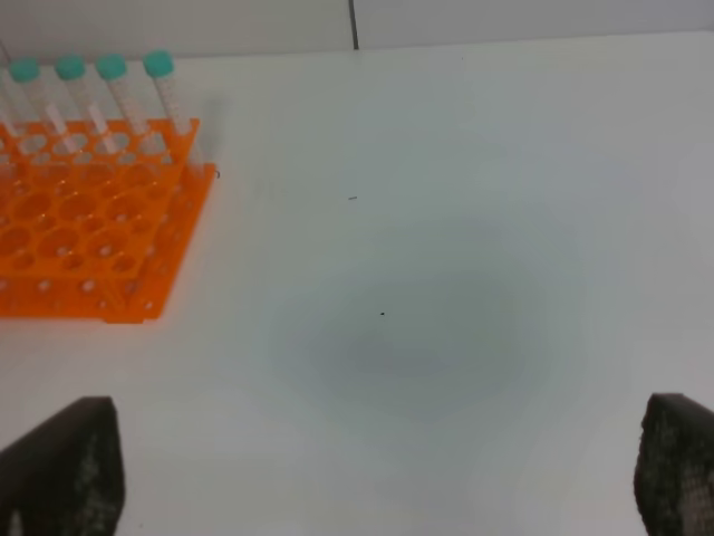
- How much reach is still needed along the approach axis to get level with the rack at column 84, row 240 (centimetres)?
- 34.2 centimetres
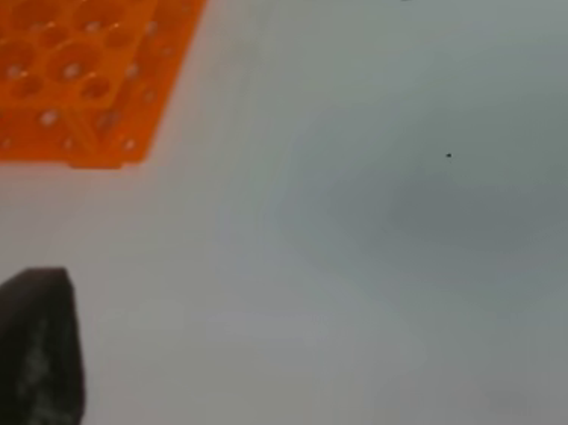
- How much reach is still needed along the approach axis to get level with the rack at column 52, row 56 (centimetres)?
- 34.2 centimetres
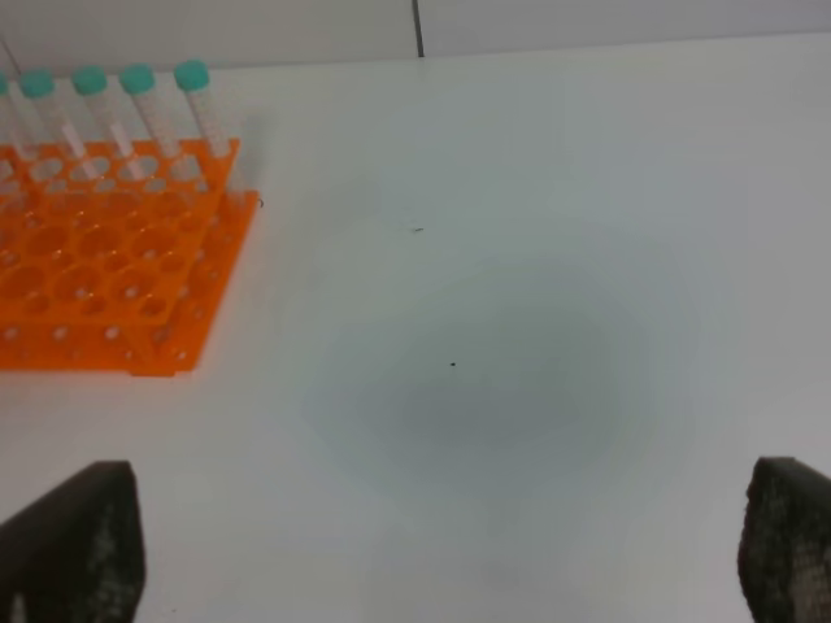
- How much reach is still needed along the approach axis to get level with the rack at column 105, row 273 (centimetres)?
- 34.9 centimetres
